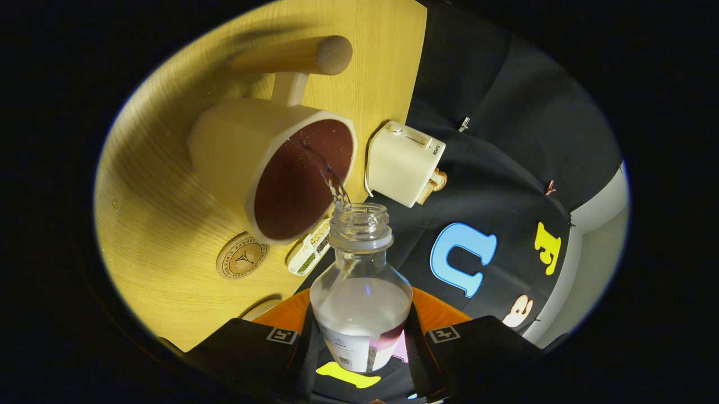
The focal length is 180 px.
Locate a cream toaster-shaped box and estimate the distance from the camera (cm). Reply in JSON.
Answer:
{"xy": [404, 162], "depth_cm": 36.4}

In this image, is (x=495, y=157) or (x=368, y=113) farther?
(x=495, y=157)

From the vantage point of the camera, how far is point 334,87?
175 millimetres

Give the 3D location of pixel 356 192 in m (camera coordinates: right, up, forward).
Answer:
(-0.022, 0.057, 0.543)

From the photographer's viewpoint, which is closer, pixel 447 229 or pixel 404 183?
pixel 404 183

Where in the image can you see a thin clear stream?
(328, 174)

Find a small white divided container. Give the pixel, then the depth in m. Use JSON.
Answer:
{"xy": [312, 249], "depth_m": 0.348}

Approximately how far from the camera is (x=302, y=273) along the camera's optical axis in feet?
1.199

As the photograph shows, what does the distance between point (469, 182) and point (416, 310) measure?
33.51 inches

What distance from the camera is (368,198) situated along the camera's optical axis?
2.370 feet

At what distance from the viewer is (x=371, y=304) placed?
0.082 metres

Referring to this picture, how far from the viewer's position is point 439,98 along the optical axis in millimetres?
791

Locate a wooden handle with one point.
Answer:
[303, 56]

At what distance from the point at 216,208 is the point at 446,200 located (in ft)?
2.538

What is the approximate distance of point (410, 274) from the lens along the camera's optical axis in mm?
625

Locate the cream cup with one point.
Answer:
(274, 168)

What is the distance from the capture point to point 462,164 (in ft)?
2.636

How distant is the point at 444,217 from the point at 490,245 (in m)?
0.280

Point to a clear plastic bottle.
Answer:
(360, 281)

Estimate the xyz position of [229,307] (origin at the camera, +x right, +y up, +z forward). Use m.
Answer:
(-0.217, -0.182, 0.191)

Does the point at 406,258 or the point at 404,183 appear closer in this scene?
the point at 404,183

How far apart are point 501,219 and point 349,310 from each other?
919 millimetres

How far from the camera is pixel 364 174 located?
19.84 inches
